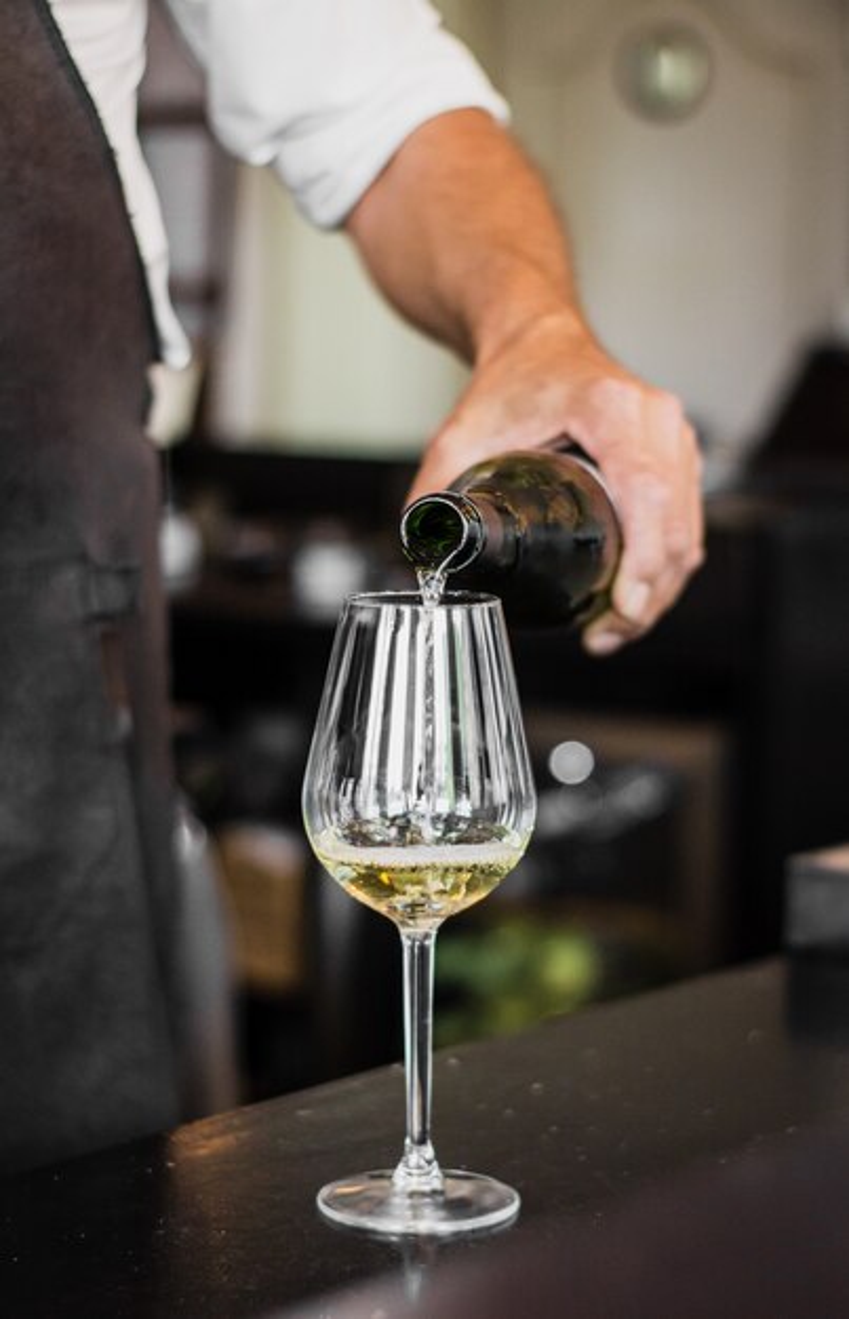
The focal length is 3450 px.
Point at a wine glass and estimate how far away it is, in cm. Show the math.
Position in the image: (418, 839)
Edge pixels: (418, 599), (418, 1231)
Apparent size = 1231 - 599 = 632 px
Real size ≈ 20.2 cm
Depth = focal length · real size / apparent size = 3450 · 20.2 / 632 = 110.3 cm
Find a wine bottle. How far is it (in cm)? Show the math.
Position in the image: (521, 536)
Edge pixels: (401, 525), (620, 544)
Apparent size = √((620 - 401)² + (544 - 525)²) = 220 px
Real size ≈ 8.3 cm
Depth = focal length · real size / apparent size = 3450 · 8.3 / 220 = 130.2 cm
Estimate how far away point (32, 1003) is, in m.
1.336
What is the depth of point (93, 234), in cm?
136.6
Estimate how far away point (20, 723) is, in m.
1.332
